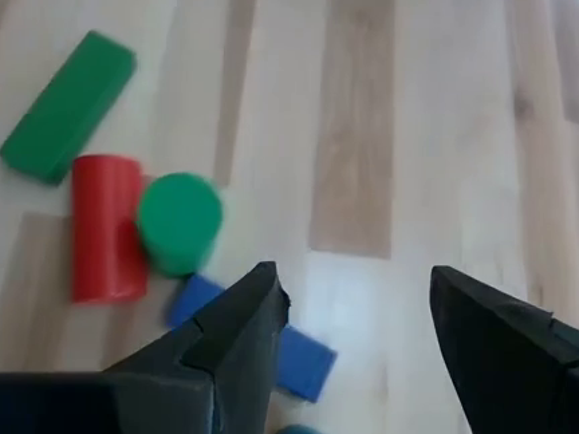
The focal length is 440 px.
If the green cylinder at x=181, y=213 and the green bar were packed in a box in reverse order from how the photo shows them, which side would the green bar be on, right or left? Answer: right
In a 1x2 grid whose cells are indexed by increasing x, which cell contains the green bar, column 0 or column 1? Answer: column 0
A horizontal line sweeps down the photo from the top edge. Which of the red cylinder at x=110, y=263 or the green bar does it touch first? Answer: the green bar
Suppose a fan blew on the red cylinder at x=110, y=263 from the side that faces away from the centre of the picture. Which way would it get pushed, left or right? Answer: right
